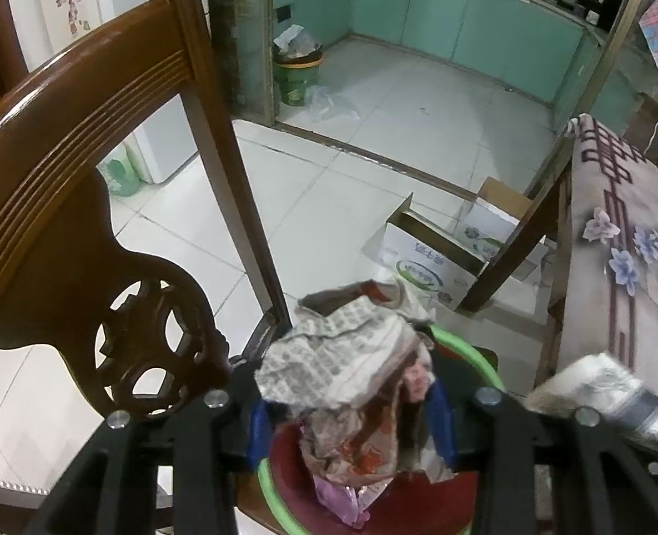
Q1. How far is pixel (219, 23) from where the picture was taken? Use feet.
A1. Around 4.0 feet.

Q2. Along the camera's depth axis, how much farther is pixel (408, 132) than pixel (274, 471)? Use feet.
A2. Around 4.3 feet.

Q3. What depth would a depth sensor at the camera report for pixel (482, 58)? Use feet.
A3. Around 6.4 feet.

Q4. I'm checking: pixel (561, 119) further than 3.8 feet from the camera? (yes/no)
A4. Yes.

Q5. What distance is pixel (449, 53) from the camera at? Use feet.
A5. Around 6.7 feet.

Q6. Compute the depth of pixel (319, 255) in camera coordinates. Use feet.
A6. Around 3.9 feet.

